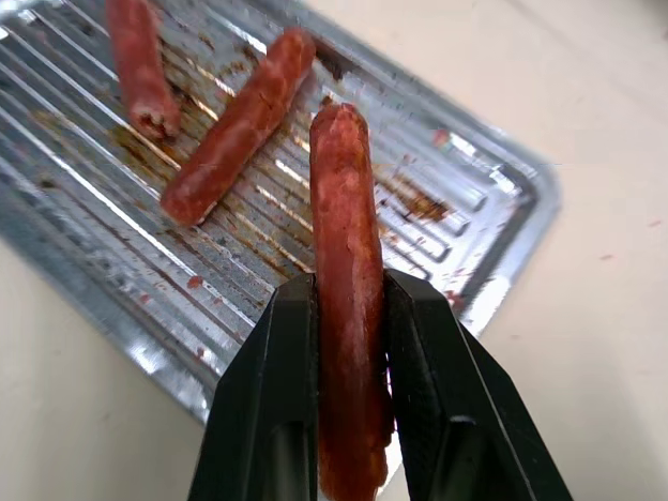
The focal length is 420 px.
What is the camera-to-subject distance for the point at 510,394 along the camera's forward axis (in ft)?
0.202

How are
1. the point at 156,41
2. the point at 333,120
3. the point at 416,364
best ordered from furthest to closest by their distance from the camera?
the point at 156,41 > the point at 333,120 > the point at 416,364

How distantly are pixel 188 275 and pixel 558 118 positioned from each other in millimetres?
164

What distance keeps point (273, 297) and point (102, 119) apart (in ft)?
0.415

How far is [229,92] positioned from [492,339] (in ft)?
0.455

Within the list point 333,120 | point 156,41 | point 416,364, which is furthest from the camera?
point 156,41

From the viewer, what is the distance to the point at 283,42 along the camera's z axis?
166 mm

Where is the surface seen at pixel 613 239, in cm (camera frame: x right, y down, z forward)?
(10.8, -0.4, 16.3)

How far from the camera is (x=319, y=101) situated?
0.569 feet

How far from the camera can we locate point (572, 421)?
14.1 cm

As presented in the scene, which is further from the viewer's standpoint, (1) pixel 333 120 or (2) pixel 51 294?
(2) pixel 51 294

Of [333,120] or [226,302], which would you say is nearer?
[333,120]

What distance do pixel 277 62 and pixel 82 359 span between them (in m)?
0.126

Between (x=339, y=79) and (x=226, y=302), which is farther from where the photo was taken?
(x=339, y=79)

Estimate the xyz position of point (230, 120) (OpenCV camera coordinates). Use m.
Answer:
(-0.037, -0.047, 0.151)

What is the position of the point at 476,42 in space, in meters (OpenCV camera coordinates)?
(0.065, -0.095, 0.192)

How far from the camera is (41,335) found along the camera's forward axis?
0.137 meters

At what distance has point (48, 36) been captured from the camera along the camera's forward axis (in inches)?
6.76

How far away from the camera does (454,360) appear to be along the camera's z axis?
64 millimetres

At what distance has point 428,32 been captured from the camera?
191 millimetres

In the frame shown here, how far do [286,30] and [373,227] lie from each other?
0.130 meters

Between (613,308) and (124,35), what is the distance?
0.689 ft

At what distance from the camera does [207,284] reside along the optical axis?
0.143m
